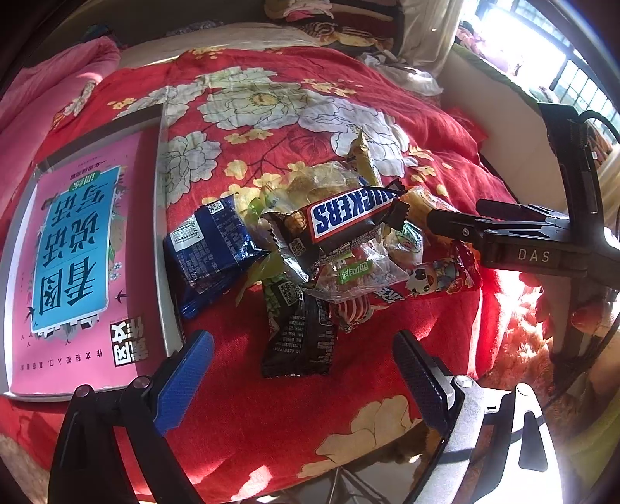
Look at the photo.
### Tell me the distance between the camera and the dark blue packet at pixel column 209, row 256.
(A) 13.9 cm
(B) 6.6 cm
(A) 13.9 cm

### If you measured from the camera, would the spot at column 162, row 165 or the cartoon panda at pixel column 438, row 277 be closer?
(A) the spot at column 162, row 165
(B) the cartoon panda at pixel column 438, row 277
(B) the cartoon panda at pixel column 438, row 277

### I want to know how far the spot at column 315, row 395 is from the camera.
(A) 13.1 cm
(B) 22.0 cm
(A) 13.1 cm

### Are the camera and the dark brown wrapper at pixel column 300, row 337 less than 6.5 cm apart?
(A) No
(B) Yes
(A) No

### I'd like the distance from the camera to the spot at column 173, row 275.
(A) 2.0 cm
(B) 7.4 cm
(C) 3.9 cm
(D) 14.2 cm
(D) 14.2 cm

### Can you tell me which is farther away, the spot at column 439, row 221 or the spot at column 247, row 391?
(A) the spot at column 439, row 221
(B) the spot at column 247, row 391
(A) the spot at column 439, row 221

### Is the spot at column 319, row 211 less than 22 cm out from the lens?
(A) Yes
(B) No
(A) Yes

